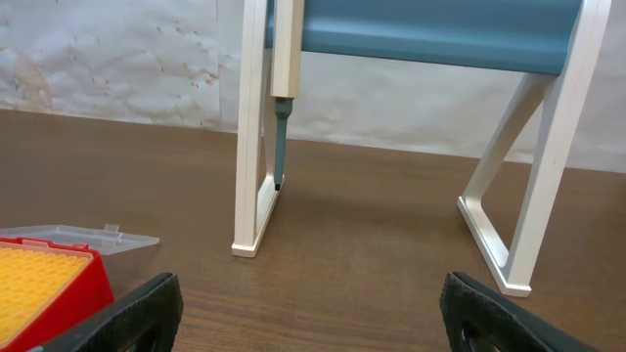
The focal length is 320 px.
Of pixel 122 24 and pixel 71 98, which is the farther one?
pixel 71 98

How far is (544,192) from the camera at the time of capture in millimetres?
277

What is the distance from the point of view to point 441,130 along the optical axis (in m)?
0.593

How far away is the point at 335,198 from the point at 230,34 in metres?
0.347

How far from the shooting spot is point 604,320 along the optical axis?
11.72 inches

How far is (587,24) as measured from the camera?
9.82 inches

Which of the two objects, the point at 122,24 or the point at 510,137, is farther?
the point at 122,24

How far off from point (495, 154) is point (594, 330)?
19.6 cm

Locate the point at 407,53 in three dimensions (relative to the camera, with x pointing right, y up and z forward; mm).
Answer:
(85, 110, 284)

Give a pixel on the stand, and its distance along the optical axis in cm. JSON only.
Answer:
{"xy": [429, 35], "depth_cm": 27.7}

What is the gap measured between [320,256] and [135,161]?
348 millimetres

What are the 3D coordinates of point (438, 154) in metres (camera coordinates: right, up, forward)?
(0.242, 0.044, 0.608)

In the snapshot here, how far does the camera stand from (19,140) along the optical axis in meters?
0.541

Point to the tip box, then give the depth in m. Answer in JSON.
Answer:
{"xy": [40, 279], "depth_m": 0.229}

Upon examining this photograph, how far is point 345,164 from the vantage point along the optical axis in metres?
0.544

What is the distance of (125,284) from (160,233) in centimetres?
7.7

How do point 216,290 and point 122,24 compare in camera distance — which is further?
point 122,24

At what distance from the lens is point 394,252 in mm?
362

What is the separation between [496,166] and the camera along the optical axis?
393mm
